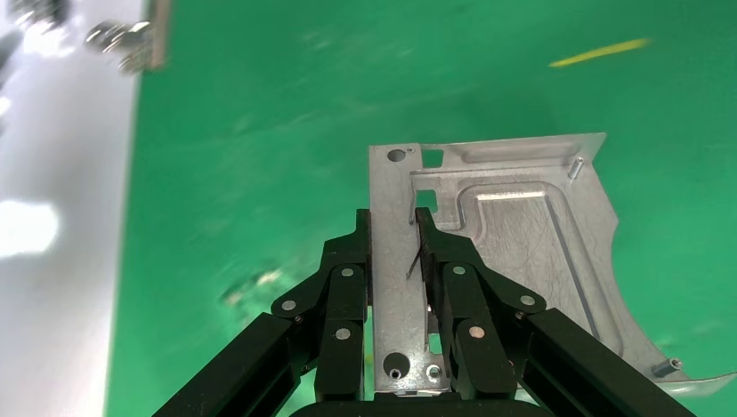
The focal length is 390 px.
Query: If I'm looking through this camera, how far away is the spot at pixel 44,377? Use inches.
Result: ~10.7 inches
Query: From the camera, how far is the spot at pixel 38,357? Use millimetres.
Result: ~276 millimetres
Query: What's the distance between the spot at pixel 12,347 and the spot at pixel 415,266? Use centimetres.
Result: ~32.2 centimetres
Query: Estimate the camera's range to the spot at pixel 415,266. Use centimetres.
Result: ~14.8 centimetres
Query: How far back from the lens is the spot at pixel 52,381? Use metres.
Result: ~0.269 metres
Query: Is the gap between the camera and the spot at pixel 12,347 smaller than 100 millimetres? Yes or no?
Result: no
